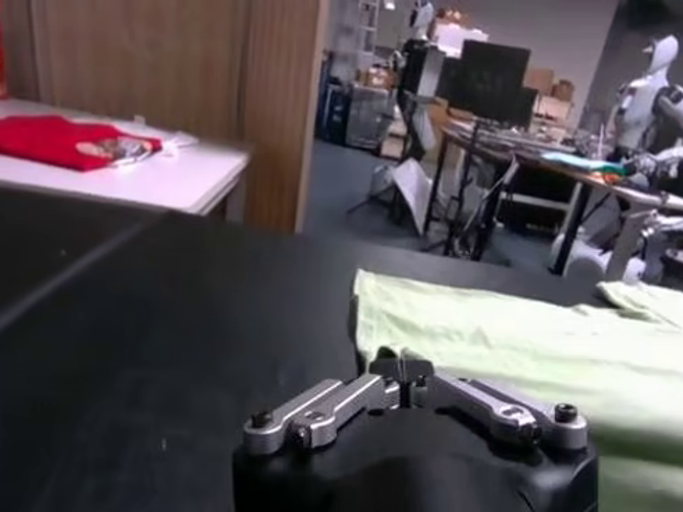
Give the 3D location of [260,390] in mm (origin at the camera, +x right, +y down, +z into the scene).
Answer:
(-53, 89, 308)

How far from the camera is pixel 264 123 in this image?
3.853 ft

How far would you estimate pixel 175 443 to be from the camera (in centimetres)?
25.8

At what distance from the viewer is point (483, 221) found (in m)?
2.292

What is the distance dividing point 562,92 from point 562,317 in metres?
7.032

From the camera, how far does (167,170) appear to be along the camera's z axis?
30.67 inches

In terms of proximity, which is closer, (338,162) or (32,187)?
(32,187)

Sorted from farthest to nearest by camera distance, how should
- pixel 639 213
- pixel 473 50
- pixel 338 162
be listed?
pixel 338 162, pixel 473 50, pixel 639 213

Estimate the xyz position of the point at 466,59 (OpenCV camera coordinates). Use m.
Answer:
(0.590, -0.926, 2.107)

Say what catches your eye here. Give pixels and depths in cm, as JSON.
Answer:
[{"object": "T-shirt", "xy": [630, 362], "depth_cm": 39.7}]

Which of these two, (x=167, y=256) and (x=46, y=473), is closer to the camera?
(x=46, y=473)

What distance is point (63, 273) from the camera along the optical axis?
1.347 feet

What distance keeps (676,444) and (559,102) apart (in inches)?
284.09

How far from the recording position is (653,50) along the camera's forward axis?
7.895ft

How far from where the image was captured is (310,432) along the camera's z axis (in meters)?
0.153

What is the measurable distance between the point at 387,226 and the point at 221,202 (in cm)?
226.9

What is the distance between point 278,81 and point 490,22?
7.114 m

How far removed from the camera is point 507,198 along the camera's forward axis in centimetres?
393.1
